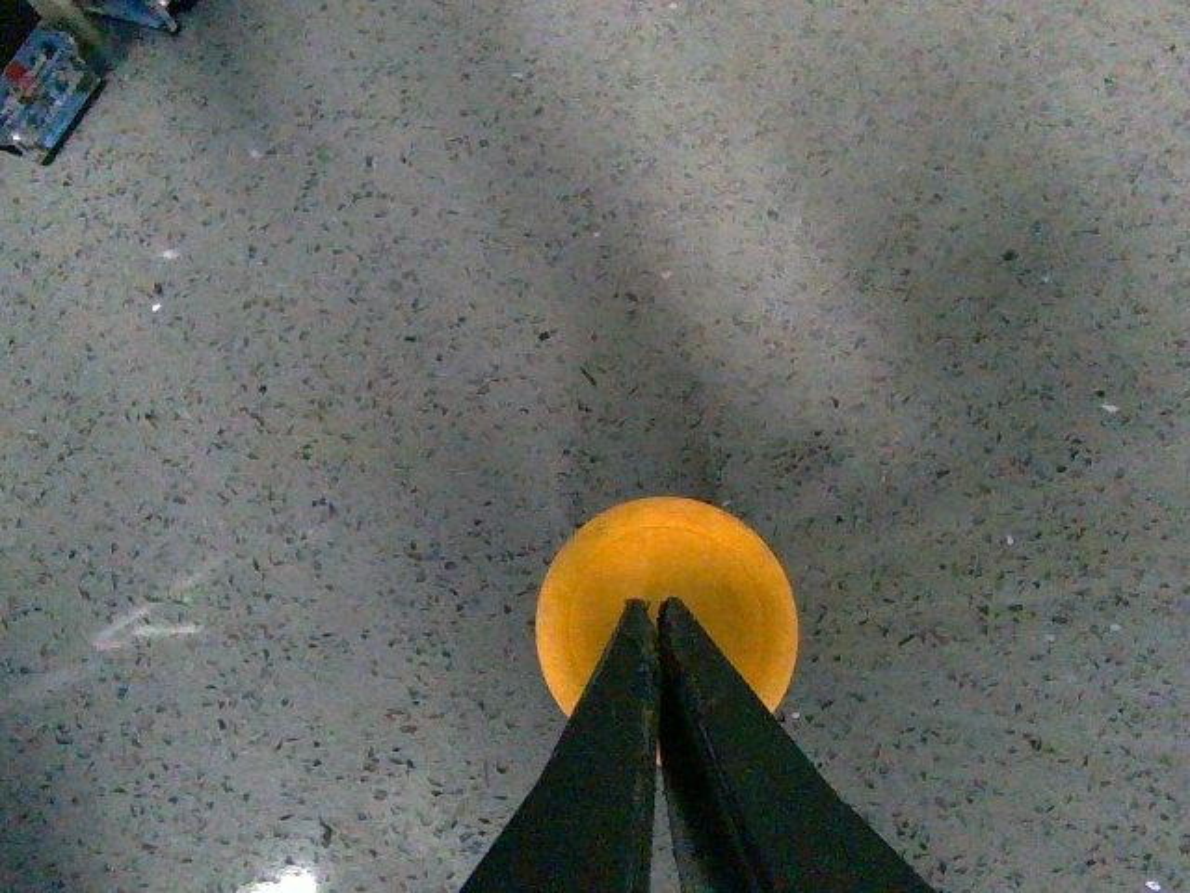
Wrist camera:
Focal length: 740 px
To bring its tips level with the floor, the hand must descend 8 cm.
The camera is 18 cm above the floor.
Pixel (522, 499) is 0 cm above the floor.
